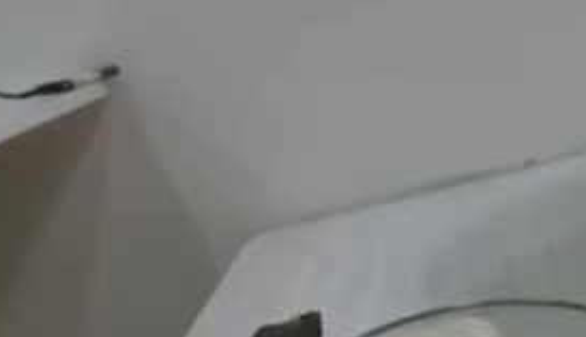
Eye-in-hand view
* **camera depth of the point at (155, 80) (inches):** 30.9
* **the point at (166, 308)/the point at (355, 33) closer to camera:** point at (355, 33)
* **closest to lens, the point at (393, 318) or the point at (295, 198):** point at (393, 318)
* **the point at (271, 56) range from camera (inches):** 29.6
